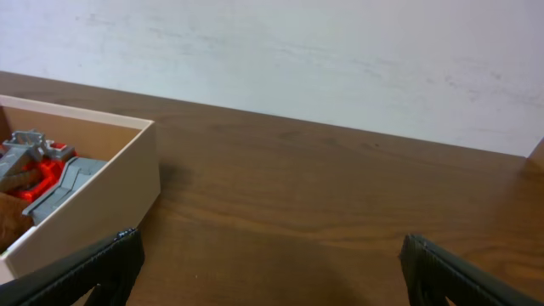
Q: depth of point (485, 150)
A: Around 61.4 cm.
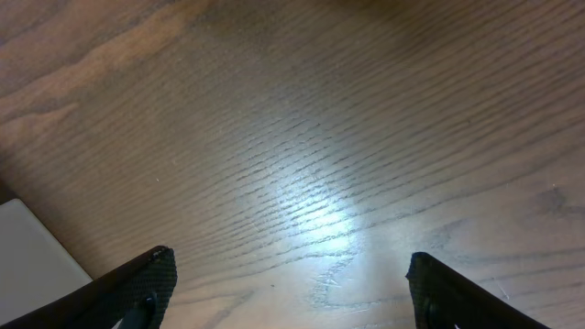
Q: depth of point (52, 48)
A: Around 17.8 cm.
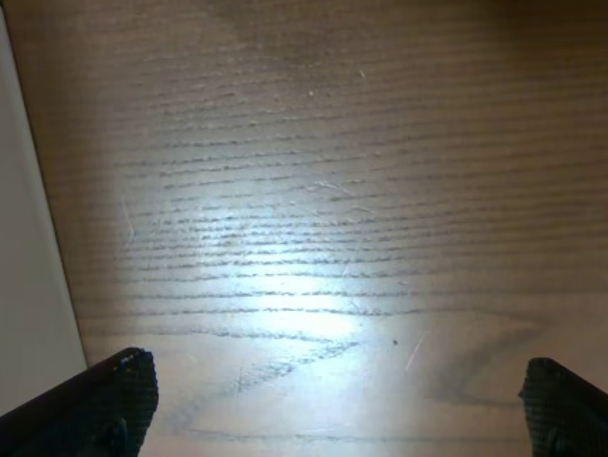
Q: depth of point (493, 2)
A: Around 15.3 cm.
